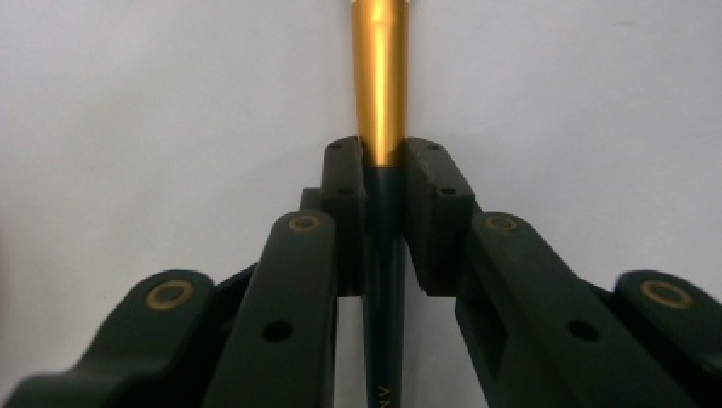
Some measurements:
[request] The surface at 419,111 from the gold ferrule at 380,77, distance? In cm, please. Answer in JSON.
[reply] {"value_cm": 2.1}
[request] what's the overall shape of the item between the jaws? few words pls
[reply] long, thin and rounded
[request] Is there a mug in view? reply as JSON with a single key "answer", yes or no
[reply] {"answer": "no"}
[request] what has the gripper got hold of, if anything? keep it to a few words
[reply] a dark stick with a gold section
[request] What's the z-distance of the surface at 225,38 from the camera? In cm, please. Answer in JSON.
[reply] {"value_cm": 11.5}
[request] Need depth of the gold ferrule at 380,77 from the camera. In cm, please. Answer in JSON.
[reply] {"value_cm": 9.7}
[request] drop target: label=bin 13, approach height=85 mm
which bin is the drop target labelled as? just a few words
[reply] bin 13
